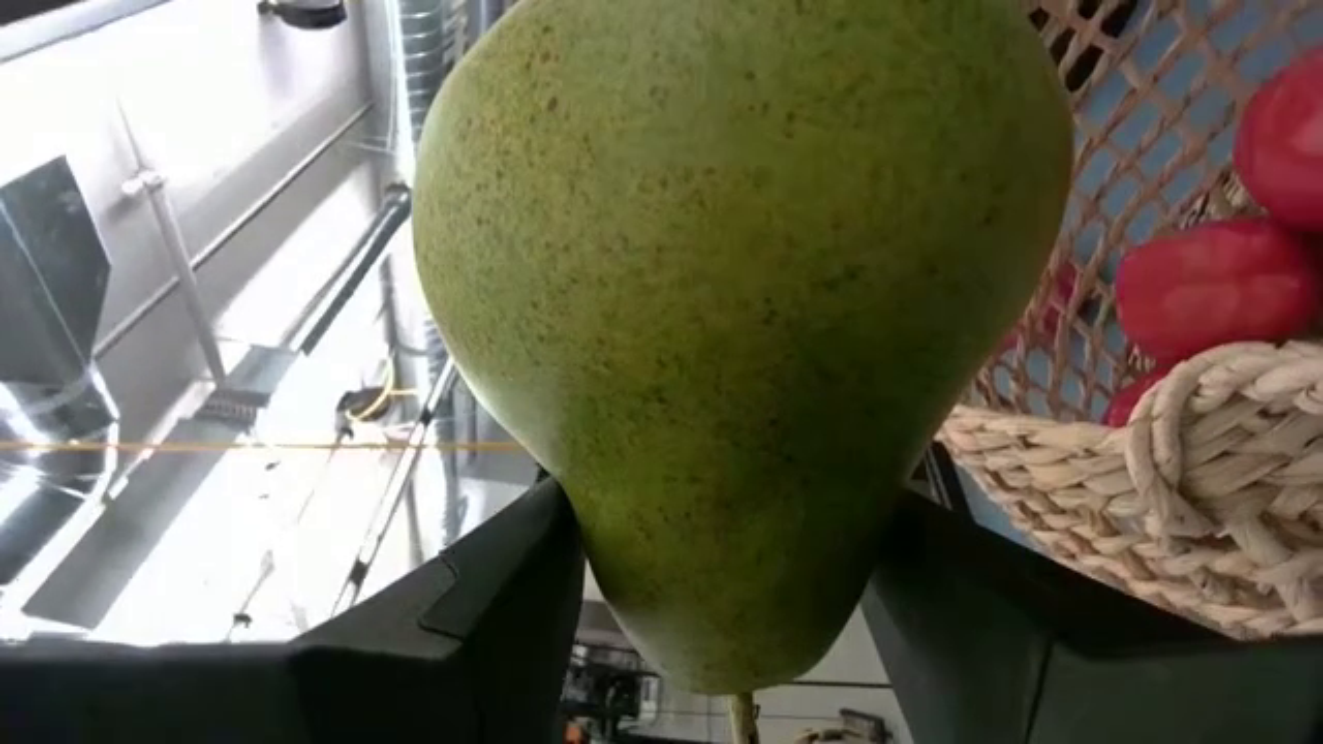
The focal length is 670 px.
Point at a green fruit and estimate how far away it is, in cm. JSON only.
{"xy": [741, 182], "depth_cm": 5.9}
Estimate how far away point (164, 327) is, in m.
2.916
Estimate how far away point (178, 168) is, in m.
2.856
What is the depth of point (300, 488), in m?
3.457
